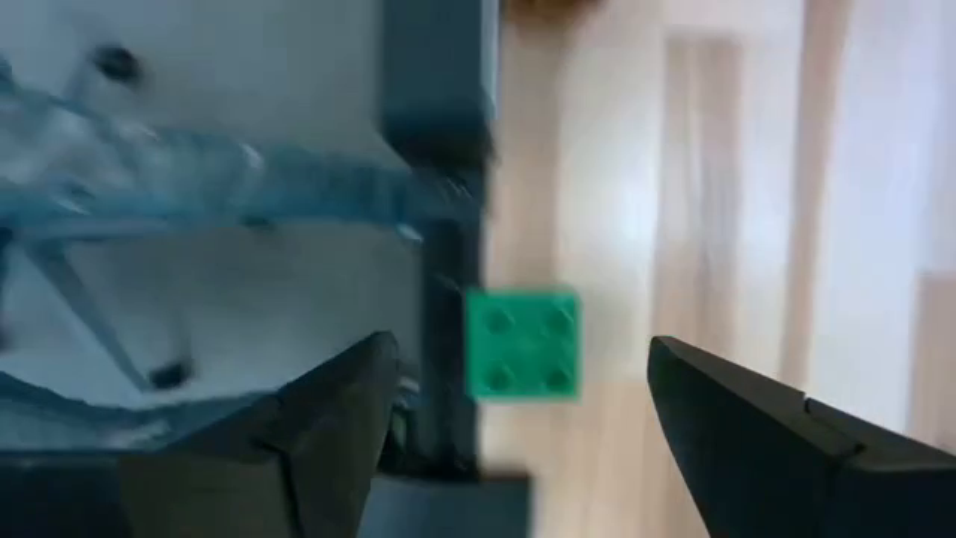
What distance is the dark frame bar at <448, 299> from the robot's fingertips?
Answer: about 5.2 cm
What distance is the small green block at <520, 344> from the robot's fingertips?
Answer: about 3.0 cm
